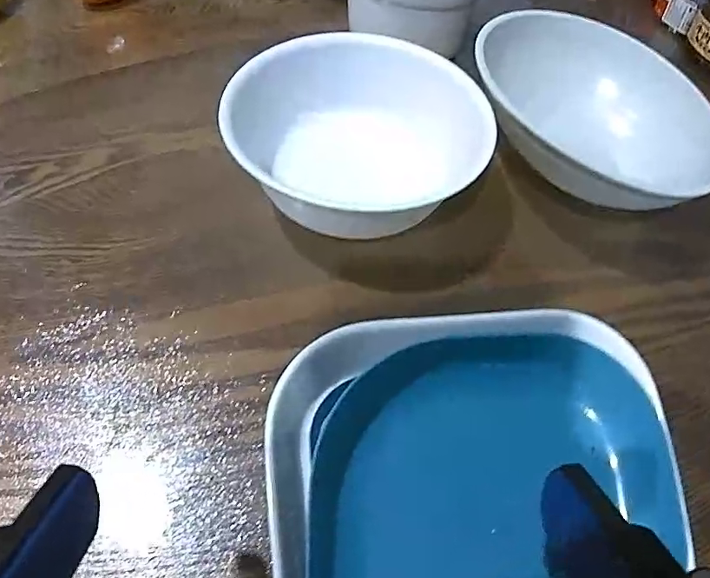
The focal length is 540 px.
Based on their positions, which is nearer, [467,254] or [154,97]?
[467,254]

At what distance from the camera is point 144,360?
0.658ft

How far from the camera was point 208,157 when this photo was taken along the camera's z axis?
0.26 metres

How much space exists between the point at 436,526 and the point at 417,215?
0.12 metres

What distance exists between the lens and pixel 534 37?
26.7 cm

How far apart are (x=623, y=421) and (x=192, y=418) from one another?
0.16m

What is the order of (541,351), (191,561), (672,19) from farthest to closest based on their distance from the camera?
(672,19), (541,351), (191,561)

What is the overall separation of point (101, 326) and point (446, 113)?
0.601 ft

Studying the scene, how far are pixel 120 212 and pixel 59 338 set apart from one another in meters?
0.07

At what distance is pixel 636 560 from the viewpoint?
2.83 inches

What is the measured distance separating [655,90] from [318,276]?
22.6cm

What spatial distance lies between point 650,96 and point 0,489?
38.2 cm

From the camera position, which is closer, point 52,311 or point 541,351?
point 541,351

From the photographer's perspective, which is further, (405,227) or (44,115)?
(44,115)

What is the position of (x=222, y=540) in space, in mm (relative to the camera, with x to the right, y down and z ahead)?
(-46, 88, 168)

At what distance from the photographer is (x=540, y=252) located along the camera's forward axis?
24.4cm

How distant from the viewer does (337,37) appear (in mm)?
243

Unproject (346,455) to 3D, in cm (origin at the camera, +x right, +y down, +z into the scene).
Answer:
(-0.2, 5.4, 16.7)

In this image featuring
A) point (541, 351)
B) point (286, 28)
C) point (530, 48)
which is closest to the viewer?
point (541, 351)

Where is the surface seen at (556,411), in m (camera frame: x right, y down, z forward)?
(0.075, 0.044, 0.182)

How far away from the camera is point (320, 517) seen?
0.504 ft

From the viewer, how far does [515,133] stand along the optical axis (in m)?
0.23

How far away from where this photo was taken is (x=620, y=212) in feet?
0.86
